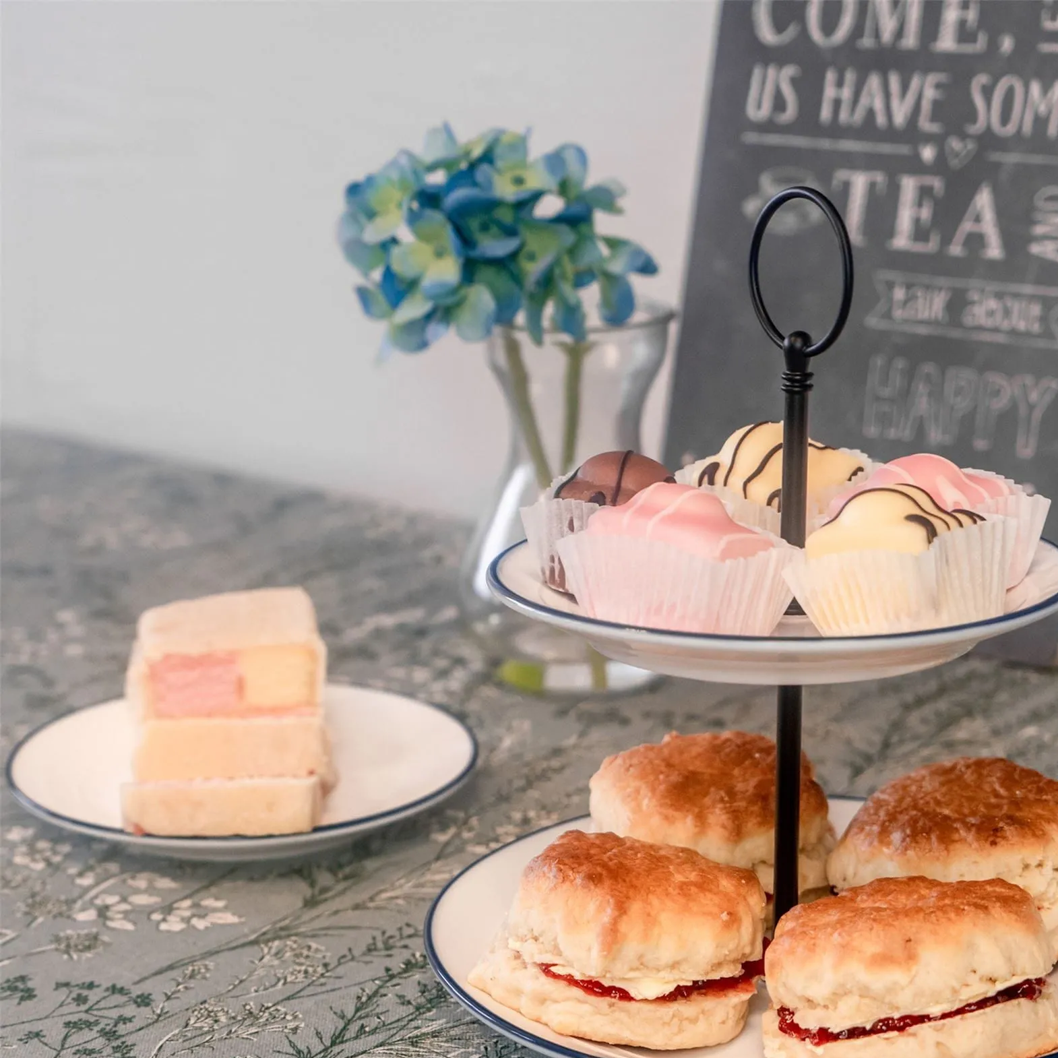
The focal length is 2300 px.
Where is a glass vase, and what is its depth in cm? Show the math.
Pixel: (547, 448)
Edges: (518, 688), (591, 327)
Apparent size = √((591 − 518)² + (688 − 327)²) = 368 px
True size ≈ 16.1 cm
Distance = focal length × true size ÷ apparent size = 2300 × 16.1 ÷ 368 = 100.6 cm
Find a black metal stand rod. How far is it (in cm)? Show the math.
Pixel: (792, 507)
Edges: (780, 914), (798, 186)
Apparent size = √((798 − 780)² + (914 − 186)²) = 728 px
True size ≈ 20.5 cm
Distance = focal length × true size ÷ apparent size = 2300 × 20.5 ÷ 728 = 64.8 cm
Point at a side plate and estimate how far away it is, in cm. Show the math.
Pixel: (362, 800)
Edges: (9, 786), (474, 761)
Apparent size = √((474 − 9)² + (786 − 761)²) = 466 px
True size ≈ 17.7 cm
Distance = focal length × true size ÷ apparent size = 2300 × 17.7 ÷ 466 = 87.4 cm
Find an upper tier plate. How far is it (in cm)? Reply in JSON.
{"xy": [790, 637], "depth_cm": 60.7}
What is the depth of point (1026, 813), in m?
0.693
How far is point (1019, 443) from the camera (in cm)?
104.5
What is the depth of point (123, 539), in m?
1.253
